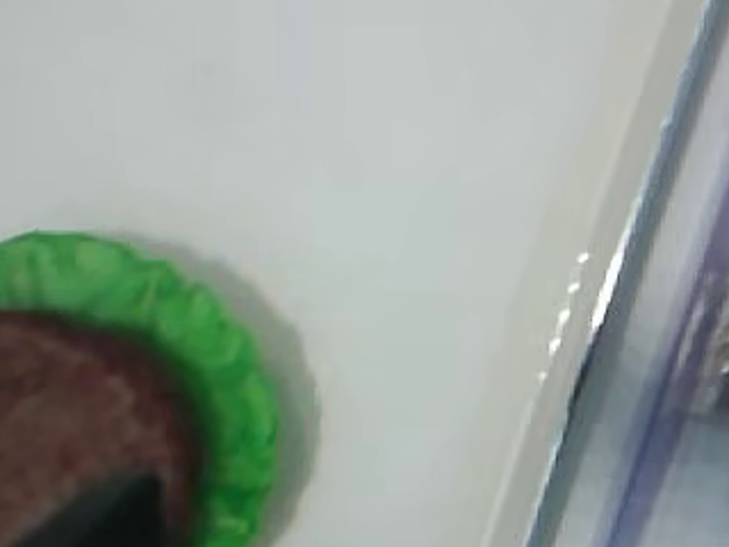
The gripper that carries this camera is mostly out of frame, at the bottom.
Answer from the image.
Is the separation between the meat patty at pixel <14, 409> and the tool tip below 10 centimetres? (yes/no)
no

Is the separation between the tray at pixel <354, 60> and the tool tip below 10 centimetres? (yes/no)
no

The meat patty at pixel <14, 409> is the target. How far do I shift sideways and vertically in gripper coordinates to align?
11.6 centimetres to the left / 6.2 centimetres down

